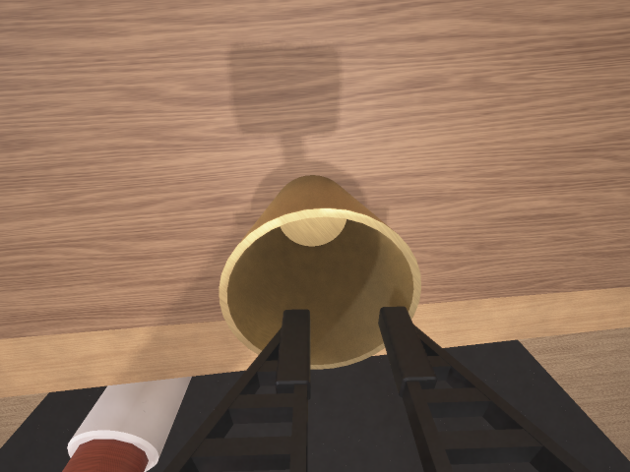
Input: Along the viewing direction, how far away is the cup at x=318, y=273? No need to be exact.
Output: about 170 millimeters
Input: Along the viewing direction, how far away is the surface at x=530, y=408? No need to be exact.
Output: about 520 millimeters
Input: Along the viewing direction, how far away is the surface at x=410, y=187? No need to be exact.
Output: about 182 millimeters
Input: Along the viewing direction, how far away is the surface at x=507, y=235? No need to be exact.
Output: about 204 millimeters
